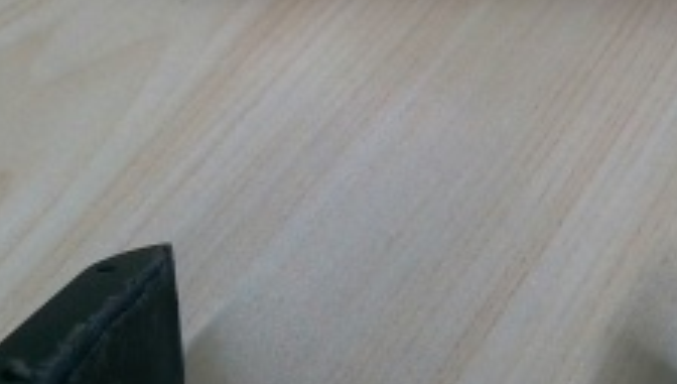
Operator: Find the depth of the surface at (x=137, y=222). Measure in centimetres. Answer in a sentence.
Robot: In this image, the depth of the surface at (x=137, y=222) is roughly 11.9 cm.
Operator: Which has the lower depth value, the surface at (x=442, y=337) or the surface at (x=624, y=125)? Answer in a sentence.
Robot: Between the surface at (x=442, y=337) and the surface at (x=624, y=125), the one that comes first in depth is the surface at (x=442, y=337).
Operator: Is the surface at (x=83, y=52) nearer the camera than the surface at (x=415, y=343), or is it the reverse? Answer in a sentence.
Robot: The surface at (x=83, y=52) and the surface at (x=415, y=343) differ in depth, and the closer of them is the surface at (x=415, y=343).
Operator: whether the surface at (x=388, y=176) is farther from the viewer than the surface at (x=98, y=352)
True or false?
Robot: True
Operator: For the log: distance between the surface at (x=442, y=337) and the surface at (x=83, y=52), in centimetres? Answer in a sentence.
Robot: Going straight from the surface at (x=442, y=337) to the surface at (x=83, y=52) covers 9.4 cm.
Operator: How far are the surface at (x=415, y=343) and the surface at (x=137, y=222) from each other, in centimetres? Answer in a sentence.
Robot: A string stretched from the surface at (x=415, y=343) to the surface at (x=137, y=222) would measure 5.4 cm.
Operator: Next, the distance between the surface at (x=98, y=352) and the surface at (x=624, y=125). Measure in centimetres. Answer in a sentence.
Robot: A straight line from the surface at (x=98, y=352) to the surface at (x=624, y=125) would be 10.2 cm long.
